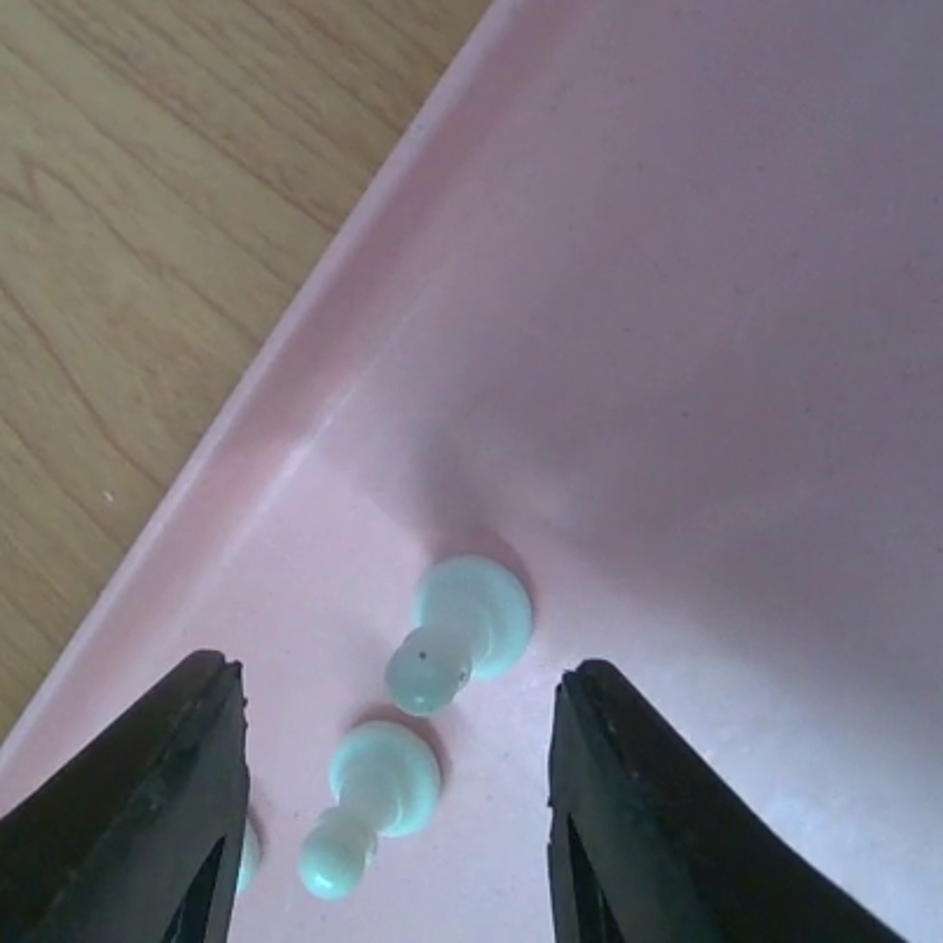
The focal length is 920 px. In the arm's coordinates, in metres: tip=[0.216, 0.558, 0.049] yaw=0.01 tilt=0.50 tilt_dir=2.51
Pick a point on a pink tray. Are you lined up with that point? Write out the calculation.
Pink tray: at (726, 314)
Going straight down, the gripper lands at: (441, 668)
Error right in the picture: about 0.026 m
Error up in the picture: about 0.040 m
Picture right, in the arm's axes = (cos(yaw), sin(yaw)) = (cos(0.01), sin(0.01)) = (1.000, 0.010)
Picture up, in the arm's axes = (-sin(yaw), cos(yaw)) = (-0.010, 1.000)
Move = error right * picture right + error up * picture up = 0.026 * (1.000, 0.010) + 0.040 * (-0.010, 1.000) = (0.026, 0.040) m
Goal = tip + move = (0.216, 0.558) + (0.026, 0.040) = (0.242, 0.598) m
Distance to move = sqrt(0.026^2 + 0.040^2) = 0.048 m
Lined up (within 0.02 m)? 0.048 >= 0.02, so no
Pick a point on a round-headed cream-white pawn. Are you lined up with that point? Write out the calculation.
Round-headed cream-white pawn: at (382, 775)
Going straight down, the gripper lands at: (441, 668)
Error right in the picture: about -0.014 m
Error up in the picture: about -0.024 m
Picture right, in the arm's axes = (cos(yaw), sin(yaw)) = (cos(0.01), sin(0.01)) = (1.000, 0.010)
Picture up, in the arm's axes = (-sin(yaw), cos(yaw)) = (-0.010, 1.000)
Move = error right * picture right + error up * picture up = -0.014 * (1.000, 0.010) + (-0.024) * (-0.010, 1.000) = (-0.014, -0.024) m
Goal = tip + move = (0.216, 0.558) + (-0.014, -0.024) = (0.202, 0.534) m
Distance to move = sqrt((-0.014)^2 + (-0.024)^2) = 0.028 m
Lined up (within 0.02 m)? 0.028 >= 0.02, so no
